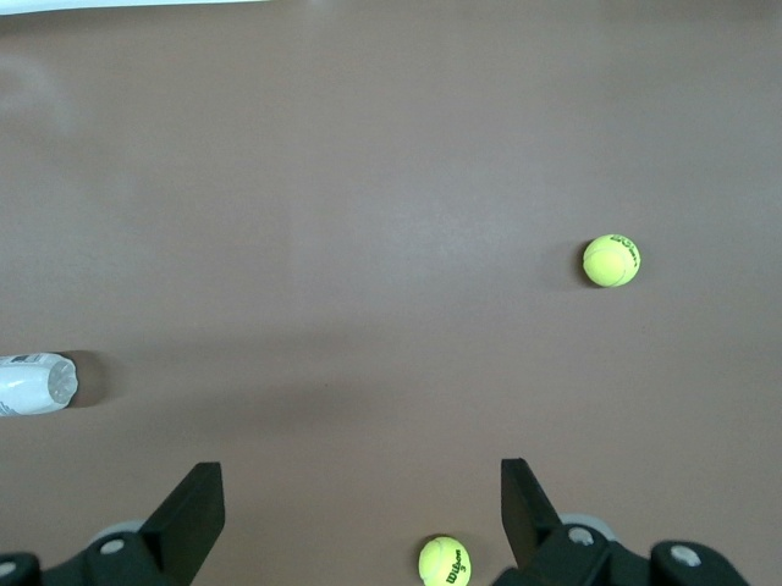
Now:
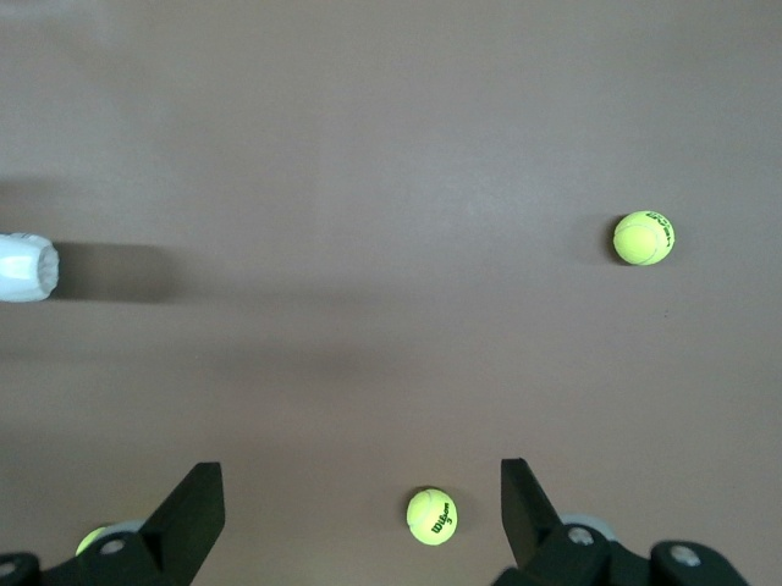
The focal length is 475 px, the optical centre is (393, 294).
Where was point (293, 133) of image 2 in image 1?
[262, 197]
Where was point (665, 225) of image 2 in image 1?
[629, 246]
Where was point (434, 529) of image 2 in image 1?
[449, 579]
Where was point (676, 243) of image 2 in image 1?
[642, 262]
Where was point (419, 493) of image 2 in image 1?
[429, 543]
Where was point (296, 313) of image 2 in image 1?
[282, 374]
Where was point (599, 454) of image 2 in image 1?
[601, 477]
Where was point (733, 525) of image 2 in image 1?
[742, 531]
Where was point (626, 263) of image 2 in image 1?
[598, 286]
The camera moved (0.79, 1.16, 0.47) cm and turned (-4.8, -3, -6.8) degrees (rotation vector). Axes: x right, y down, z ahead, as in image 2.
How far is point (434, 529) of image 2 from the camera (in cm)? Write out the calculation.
Same point in image 1: (449, 579)
Lens distortion: small
With the camera's turn undone = (449, 579) rotated by (4.8, 3, 6.8) degrees = (441, 535)
Shift in x = 441 - 434 = 7 px, too small to triangulate
Estimated depth ≈ 60.3 cm
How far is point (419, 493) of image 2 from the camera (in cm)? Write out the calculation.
Same point in image 1: (429, 543)
Lens distortion: small
With the camera's turn undone = (429, 543) rotated by (4.8, 3, 6.8) degrees = (426, 499)
Shift in x = 426 - 419 = 7 px, too small to triangulate
Estimated depth ≈ 64.3 cm
